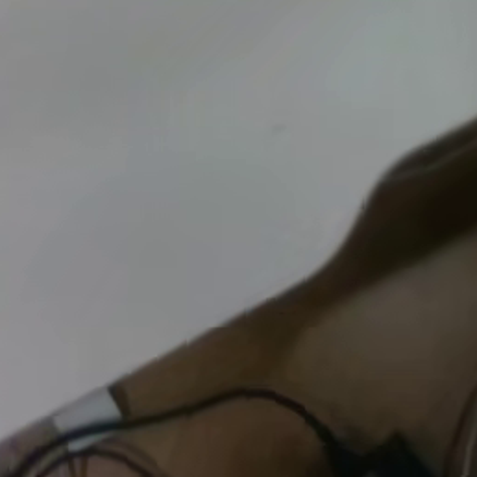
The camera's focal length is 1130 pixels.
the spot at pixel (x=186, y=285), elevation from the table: 0.0 cm
